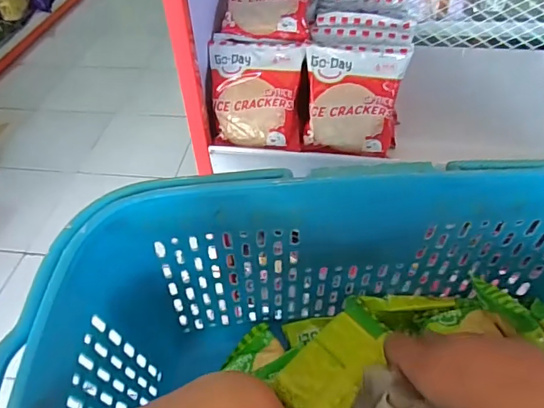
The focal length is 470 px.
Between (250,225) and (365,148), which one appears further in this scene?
(365,148)

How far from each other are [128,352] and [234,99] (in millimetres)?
244

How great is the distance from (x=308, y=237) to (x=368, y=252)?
0.051m

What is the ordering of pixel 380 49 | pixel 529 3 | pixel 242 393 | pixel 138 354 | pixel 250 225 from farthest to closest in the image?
pixel 529 3 > pixel 380 49 > pixel 138 354 > pixel 250 225 > pixel 242 393

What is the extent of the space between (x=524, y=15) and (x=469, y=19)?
6.5 cm

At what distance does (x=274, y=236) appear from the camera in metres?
0.325

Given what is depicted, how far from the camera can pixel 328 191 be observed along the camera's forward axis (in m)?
0.292

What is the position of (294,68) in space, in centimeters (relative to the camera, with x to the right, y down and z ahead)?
(2.1, -12.6, 43.7)

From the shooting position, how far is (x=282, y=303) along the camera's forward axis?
1.322 feet

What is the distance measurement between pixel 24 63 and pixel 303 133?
182.8 centimetres

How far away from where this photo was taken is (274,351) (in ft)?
1.317

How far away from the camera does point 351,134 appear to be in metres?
0.447

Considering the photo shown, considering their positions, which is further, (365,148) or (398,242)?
(365,148)

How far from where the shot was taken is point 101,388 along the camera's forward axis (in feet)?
0.983

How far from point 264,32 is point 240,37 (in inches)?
0.94

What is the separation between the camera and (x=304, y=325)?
42.5 cm

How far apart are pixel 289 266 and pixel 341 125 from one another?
158 millimetres

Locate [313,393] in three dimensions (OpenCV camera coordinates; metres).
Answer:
(0.029, 0.134, 0.341)

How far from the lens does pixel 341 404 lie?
0.335 m

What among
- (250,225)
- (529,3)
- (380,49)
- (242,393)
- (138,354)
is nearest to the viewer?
(242,393)

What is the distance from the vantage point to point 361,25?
46.0 centimetres

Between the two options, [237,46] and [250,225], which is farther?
[237,46]

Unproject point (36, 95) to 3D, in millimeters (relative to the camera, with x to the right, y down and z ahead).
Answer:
(-912, -419, 1801)
